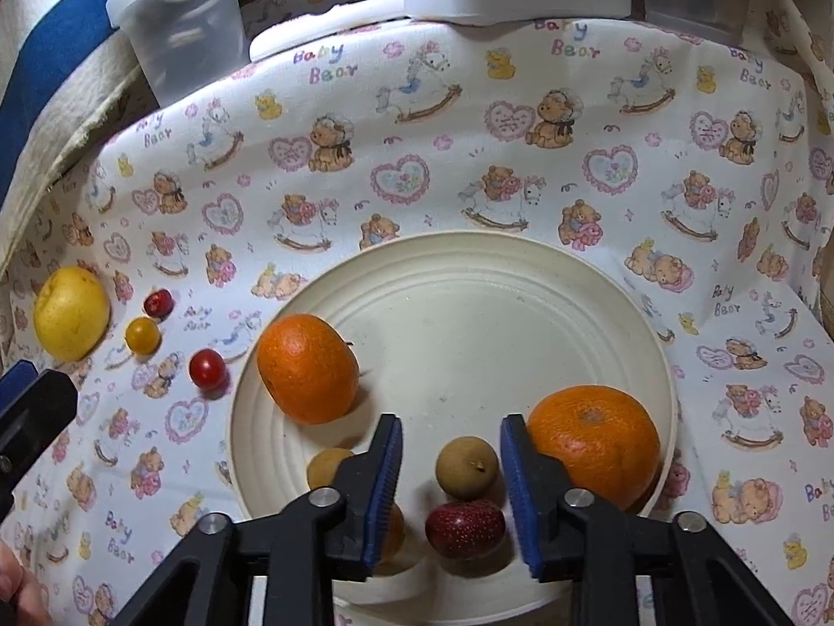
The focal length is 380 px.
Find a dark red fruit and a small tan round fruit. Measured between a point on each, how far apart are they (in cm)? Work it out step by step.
Dark red fruit: at (460, 531), depth ≈ 11.0 cm
Small tan round fruit: at (467, 466), depth ≈ 12.5 cm
Difference in the image plane ≈ 1.8 cm
Depth difference = 12.5 - 11.0 = 1.5 cm
Straight-line distance = √(difference in the image plane² + depth difference²) = √(1.8² + 1.5²) = 2.3 cm
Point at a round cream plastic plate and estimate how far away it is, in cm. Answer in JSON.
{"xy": [464, 326], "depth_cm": 19.7}
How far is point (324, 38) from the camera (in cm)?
17.6
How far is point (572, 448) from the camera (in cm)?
10.8
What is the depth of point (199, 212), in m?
0.223
